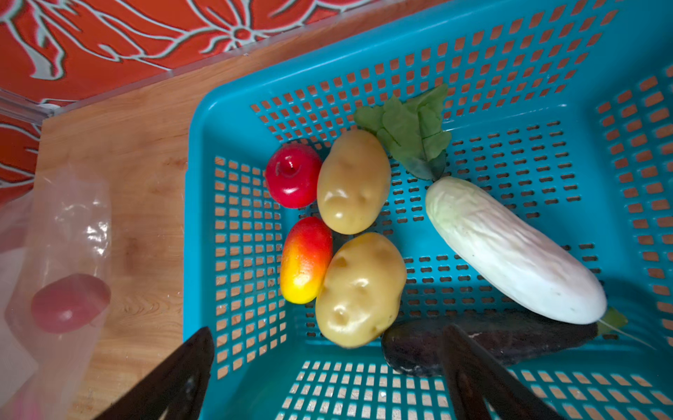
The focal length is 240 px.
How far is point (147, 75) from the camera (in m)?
0.397
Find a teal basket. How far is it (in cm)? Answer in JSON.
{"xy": [364, 43], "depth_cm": 16.0}
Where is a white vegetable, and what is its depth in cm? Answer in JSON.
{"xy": [510, 251], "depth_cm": 16.3}
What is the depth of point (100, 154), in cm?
40.6
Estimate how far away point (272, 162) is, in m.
0.232
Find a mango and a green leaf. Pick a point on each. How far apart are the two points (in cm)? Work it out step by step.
Mango: pixel (306, 259), depth: about 21.3 cm
Green leaf: pixel (411, 127), depth: about 20.6 cm
Offset across the image: about 14.4 cm
Depth offset = 21.3 - 20.6 = 0.7 cm
Total distance = sqrt(offset across the image^2 + depth offset^2) = sqrt(14.4^2 + 0.7^2) = 14.4 cm
